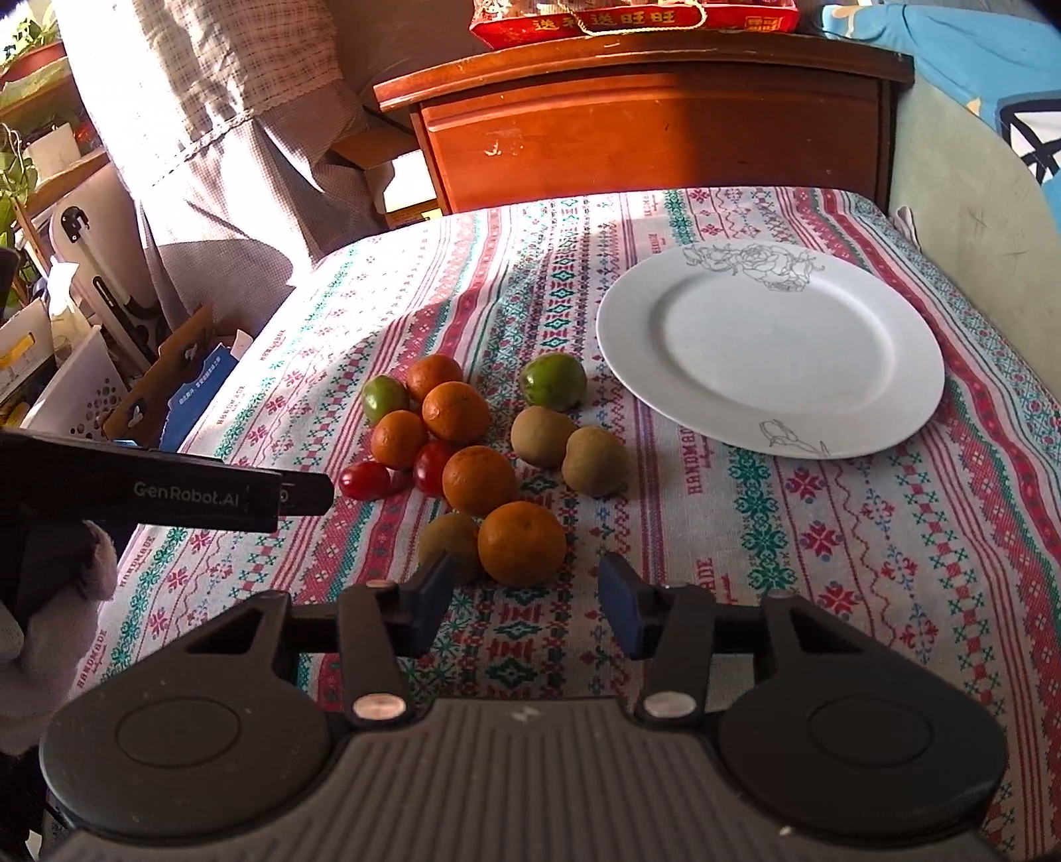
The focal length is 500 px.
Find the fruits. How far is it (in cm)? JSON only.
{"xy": [477, 458], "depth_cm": 20.4}
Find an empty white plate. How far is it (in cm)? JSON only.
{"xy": [769, 352], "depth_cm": 23.9}
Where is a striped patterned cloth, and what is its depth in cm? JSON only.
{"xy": [829, 531], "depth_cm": 16.7}
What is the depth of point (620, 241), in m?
0.36
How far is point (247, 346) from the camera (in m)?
0.57
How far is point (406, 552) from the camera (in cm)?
20.8
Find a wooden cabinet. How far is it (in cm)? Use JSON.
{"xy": [650, 126], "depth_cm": 35.5}
